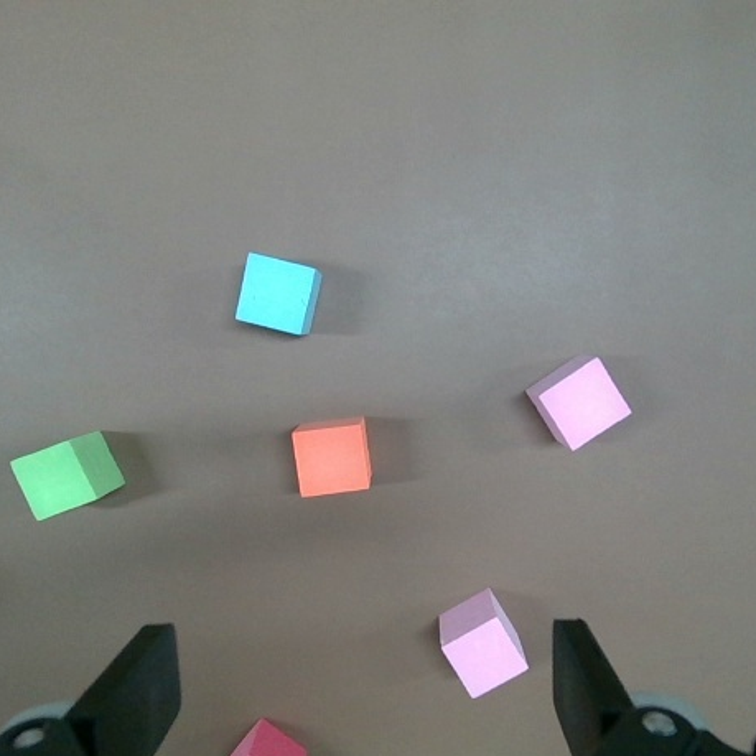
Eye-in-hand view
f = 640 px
### Would pushing the orange block located at (333, 465) to the left, as seen from the camera, move it toward the pink block located at (480, 638)?
No

### Suppose you tipped the photo onto its side so its top edge faced right. Which of the orange block located at (333, 465) or the pink block located at (480, 638) would sit nearer the right edge?
The orange block

### If the camera image were flipped horizontally, on which side of the orange block located at (333, 465) would the pink block located at (480, 638) appear, left or right?
Left

### Cropping away the lower part of the picture bit by bit, which of the pink block located at (480, 638) or the orange block located at (333, 465) is the last to remain?
The orange block

